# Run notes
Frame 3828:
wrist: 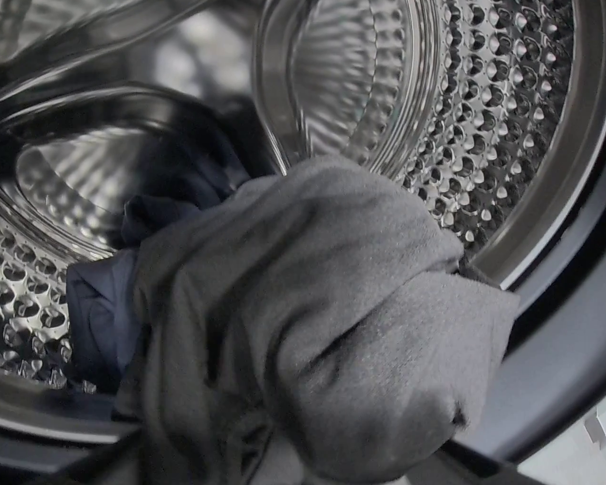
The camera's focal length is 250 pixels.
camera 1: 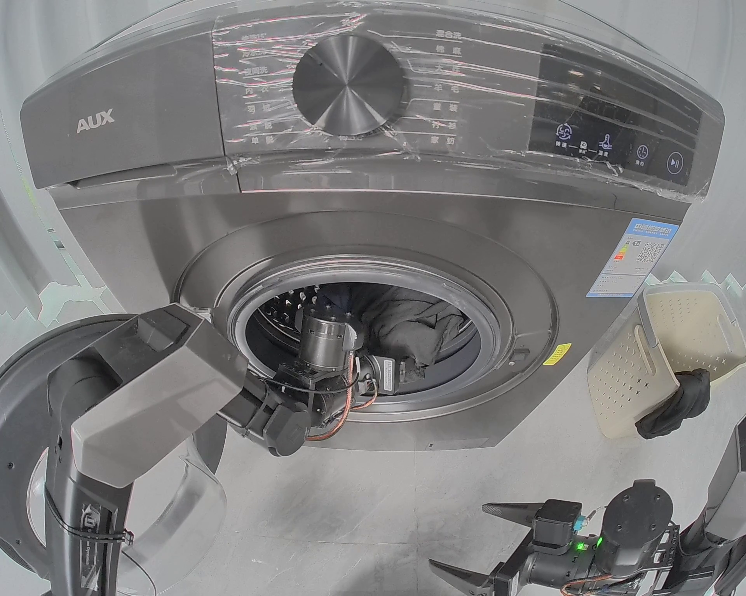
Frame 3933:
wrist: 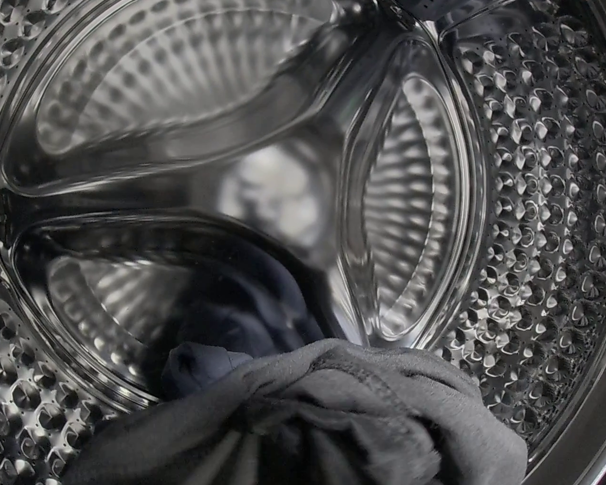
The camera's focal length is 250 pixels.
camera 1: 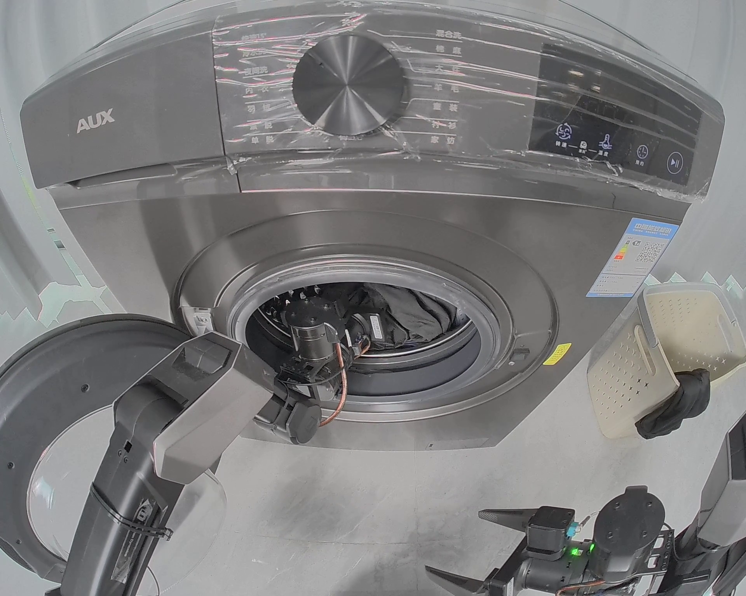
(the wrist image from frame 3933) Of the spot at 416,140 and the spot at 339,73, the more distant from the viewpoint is the spot at 416,140.
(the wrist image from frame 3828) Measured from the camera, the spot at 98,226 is 9 inches away.
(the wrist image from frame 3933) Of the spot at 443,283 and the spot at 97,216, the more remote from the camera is the spot at 443,283.
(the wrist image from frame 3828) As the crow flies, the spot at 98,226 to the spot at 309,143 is 10 inches.
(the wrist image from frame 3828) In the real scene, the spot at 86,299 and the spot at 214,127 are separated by 7 inches, point to point.
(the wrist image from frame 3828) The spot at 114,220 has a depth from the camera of 9 inches.
